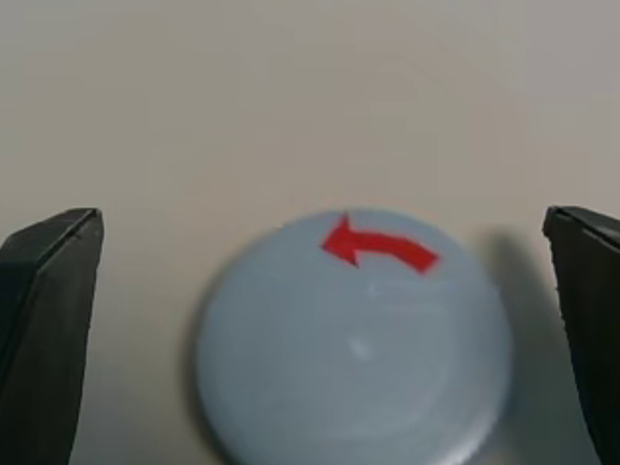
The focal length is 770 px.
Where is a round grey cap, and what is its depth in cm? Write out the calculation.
Location: (354, 358)
Edges: (195, 371), (510, 353)
Size in the image = √((510 - 195)² + (371 - 353)²) = 316 px
True size ≈ 5.2 cm
Depth = focal length × true size / size in the image = 770 × 5.2 / 316 = 12.7 cm
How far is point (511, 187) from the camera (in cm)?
13.9
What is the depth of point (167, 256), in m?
0.143
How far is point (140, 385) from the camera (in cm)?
13.3
